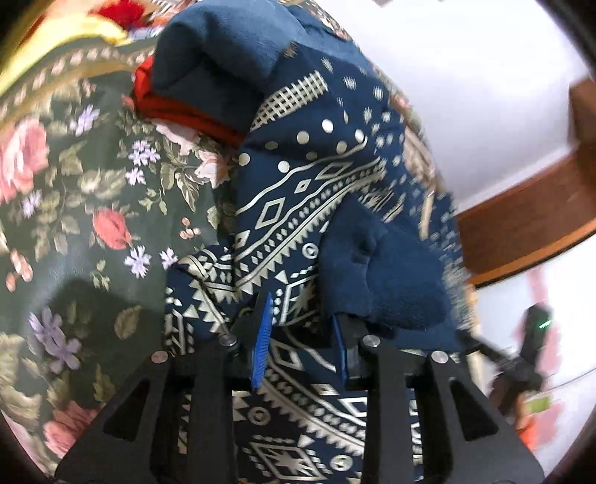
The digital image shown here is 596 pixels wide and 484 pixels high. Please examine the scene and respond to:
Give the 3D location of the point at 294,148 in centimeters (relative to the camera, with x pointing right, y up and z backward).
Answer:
(-0.2, 5.6, -13.2)

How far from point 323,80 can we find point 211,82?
75 millimetres

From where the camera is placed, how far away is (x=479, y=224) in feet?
5.443

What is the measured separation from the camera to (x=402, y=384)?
55mm

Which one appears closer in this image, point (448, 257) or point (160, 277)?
point (160, 277)

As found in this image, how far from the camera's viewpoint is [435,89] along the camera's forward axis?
1032mm

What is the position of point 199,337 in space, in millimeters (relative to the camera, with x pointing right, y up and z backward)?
(-52, -50, -104)

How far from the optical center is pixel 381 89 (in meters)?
0.149

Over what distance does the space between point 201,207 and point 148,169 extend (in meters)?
0.044

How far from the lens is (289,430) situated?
3.83 inches

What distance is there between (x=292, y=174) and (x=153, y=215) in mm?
89

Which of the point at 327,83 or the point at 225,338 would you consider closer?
the point at 225,338

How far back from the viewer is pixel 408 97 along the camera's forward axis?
114.7 cm

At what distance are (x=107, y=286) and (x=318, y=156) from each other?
0.463 feet

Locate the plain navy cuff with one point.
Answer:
(376, 275)

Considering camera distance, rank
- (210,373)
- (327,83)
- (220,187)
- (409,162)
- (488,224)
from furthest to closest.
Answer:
1. (488,224)
2. (409,162)
3. (220,187)
4. (327,83)
5. (210,373)

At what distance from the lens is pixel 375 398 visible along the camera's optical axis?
5.3 cm

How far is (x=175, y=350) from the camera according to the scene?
9.3 cm
